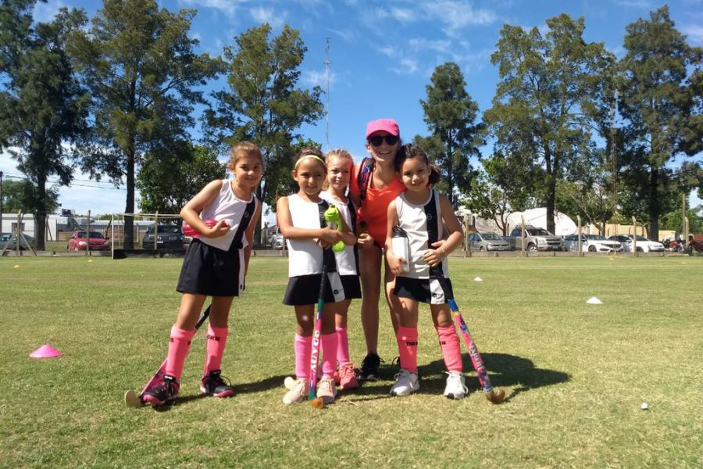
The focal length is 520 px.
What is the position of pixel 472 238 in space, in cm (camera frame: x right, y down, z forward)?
(828, 24, 3600)

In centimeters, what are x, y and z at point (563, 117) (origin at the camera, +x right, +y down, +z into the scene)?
(1587, -874, 3928)

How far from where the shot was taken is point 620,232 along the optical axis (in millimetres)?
73375

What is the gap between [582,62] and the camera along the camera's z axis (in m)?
39.5

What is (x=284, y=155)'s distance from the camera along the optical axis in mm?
36156

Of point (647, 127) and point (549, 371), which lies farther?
point (647, 127)

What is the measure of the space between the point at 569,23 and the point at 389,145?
41791 millimetres

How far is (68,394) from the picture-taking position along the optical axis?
353 cm

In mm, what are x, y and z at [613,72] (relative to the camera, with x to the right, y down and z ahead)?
(20023, -12384, 40094)

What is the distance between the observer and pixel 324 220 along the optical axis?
3.72 meters

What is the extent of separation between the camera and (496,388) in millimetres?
3678

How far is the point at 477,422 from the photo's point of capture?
3.02m

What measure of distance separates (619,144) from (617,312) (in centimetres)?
3836

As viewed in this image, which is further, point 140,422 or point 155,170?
point 155,170

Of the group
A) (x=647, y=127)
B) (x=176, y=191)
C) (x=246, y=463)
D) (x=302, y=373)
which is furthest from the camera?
(x=176, y=191)

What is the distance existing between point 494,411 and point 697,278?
12.8 meters

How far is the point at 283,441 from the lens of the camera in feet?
9.03

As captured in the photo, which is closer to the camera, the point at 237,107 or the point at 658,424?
the point at 658,424

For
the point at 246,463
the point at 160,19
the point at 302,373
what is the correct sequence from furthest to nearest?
the point at 160,19 → the point at 302,373 → the point at 246,463

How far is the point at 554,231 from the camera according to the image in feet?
134

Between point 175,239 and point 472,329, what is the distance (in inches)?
1001

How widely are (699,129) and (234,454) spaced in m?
43.2

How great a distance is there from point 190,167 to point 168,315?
4700 cm
